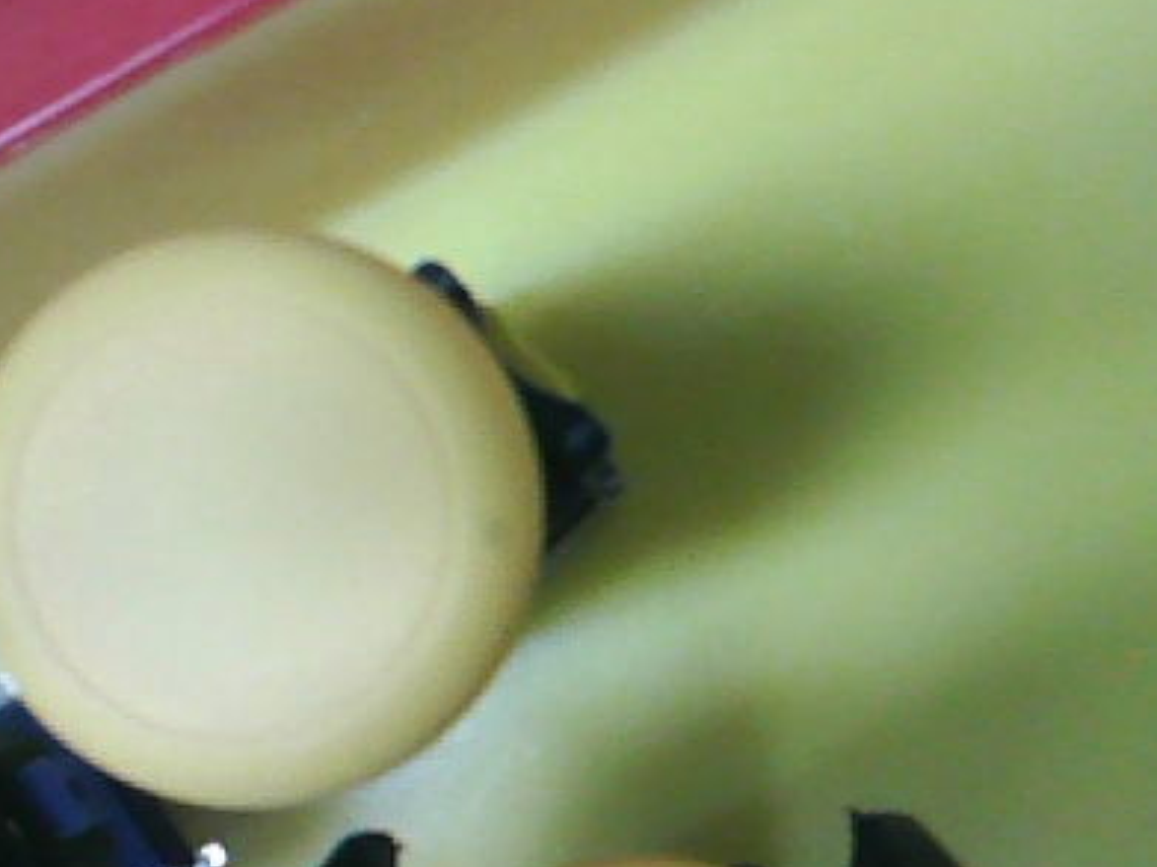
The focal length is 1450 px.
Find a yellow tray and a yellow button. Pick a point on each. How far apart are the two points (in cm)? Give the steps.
Yellow tray: at (1046, 258), depth ≈ 16.7 cm
Yellow button: at (255, 474), depth ≈ 9.5 cm
Gap in the image plane ≈ 7.8 cm
Depth gap = 16.7 - 9.5 = 7.2 cm
Straight-line distance = √(gap in the image plane² + depth gap²) = √(7.8² + 7.2²) = 10.6 cm
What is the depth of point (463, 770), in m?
0.171
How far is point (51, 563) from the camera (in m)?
0.096
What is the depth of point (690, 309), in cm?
17.0
